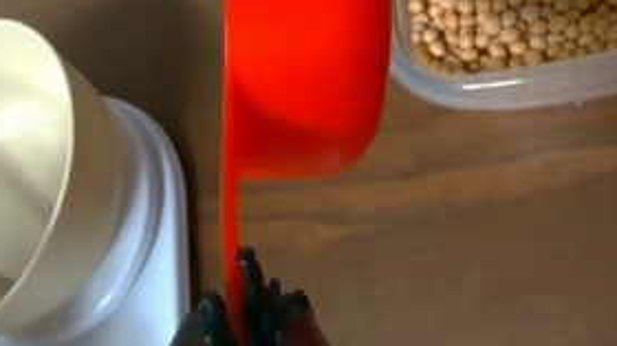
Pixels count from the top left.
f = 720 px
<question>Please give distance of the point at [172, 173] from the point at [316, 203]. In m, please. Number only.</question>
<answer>0.081</answer>
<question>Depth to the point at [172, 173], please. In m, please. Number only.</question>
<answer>0.385</answer>
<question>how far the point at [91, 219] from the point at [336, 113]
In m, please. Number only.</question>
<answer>0.252</answer>
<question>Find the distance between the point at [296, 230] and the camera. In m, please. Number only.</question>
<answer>0.367</answer>
